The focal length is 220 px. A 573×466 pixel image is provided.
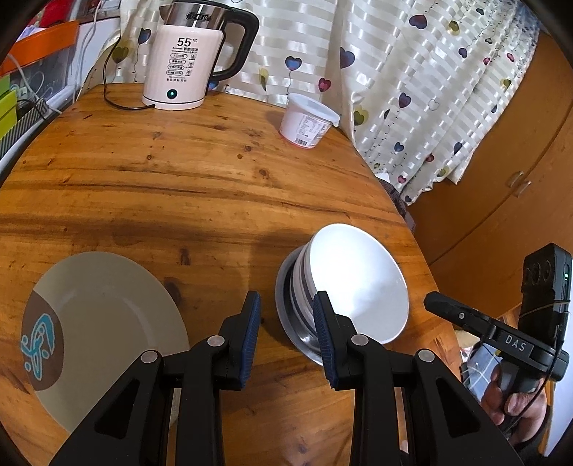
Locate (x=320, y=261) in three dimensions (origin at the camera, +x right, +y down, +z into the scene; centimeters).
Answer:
(2.7, 2.2, 17.2)

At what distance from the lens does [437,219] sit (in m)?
0.904

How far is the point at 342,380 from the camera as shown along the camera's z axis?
0.063m

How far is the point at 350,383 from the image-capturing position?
0.208ft

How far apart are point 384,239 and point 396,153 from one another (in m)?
0.711

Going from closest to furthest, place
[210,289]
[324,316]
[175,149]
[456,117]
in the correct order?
1. [324,316]
2. [210,289]
3. [175,149]
4. [456,117]

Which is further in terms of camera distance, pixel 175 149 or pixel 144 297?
pixel 175 149

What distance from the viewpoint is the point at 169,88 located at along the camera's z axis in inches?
12.54

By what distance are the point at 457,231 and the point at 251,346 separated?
3.549 ft

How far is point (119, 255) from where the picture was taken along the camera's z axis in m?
0.140

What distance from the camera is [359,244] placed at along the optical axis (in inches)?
7.79

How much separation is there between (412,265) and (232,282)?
0.321 meters

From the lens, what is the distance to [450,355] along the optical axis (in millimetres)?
265

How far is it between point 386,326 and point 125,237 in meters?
0.255

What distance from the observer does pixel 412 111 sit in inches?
27.64

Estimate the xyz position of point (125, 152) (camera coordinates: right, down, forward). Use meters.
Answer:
(-0.230, -0.118, 0.245)

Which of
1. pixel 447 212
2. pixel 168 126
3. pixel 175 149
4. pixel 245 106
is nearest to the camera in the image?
pixel 175 149

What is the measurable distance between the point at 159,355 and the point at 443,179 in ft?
3.874

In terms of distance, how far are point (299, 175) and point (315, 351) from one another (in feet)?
0.957

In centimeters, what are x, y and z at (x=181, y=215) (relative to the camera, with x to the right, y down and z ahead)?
(-11.6, -2.0, 22.9)

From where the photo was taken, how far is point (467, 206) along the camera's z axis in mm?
763

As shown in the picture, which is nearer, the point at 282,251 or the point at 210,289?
the point at 210,289
